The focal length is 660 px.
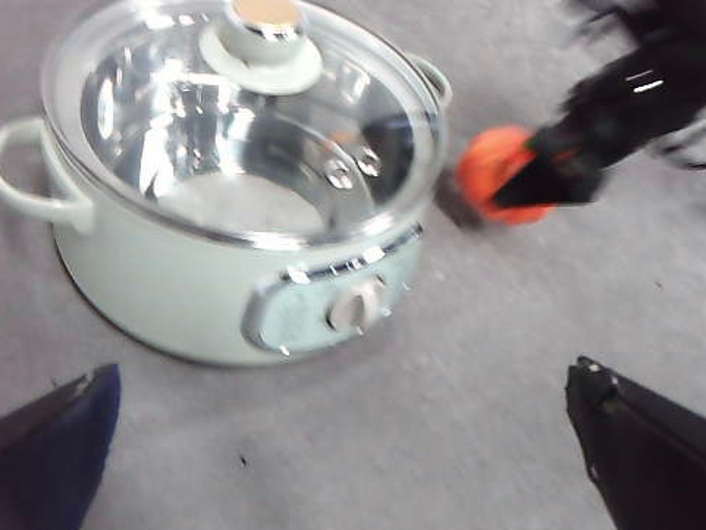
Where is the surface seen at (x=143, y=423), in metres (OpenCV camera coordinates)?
(-0.127, 0.096, 0.407)

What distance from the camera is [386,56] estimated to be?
1.547 feet

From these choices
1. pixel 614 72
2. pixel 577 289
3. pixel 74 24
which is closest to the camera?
pixel 74 24

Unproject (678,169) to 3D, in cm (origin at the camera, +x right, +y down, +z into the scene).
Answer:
(34.2, -10.1, 70.5)

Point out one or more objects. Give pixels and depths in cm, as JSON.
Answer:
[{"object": "lid", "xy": [256, 71], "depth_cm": 36.6}]

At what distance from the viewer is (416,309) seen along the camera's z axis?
0.510m

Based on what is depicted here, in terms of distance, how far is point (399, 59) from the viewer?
18.59 inches

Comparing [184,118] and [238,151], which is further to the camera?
[238,151]

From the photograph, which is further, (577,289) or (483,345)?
(577,289)

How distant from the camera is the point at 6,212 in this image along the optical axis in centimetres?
47.9

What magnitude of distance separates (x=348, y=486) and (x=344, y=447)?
0.025m

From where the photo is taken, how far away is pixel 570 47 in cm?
81.7

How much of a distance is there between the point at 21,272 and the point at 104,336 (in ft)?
0.253

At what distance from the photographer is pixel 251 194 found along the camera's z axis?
0.524 metres

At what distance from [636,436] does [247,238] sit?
24.8cm

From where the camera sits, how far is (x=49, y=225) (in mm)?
480

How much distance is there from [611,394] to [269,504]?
31.6cm

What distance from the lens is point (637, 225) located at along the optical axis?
63.1 cm
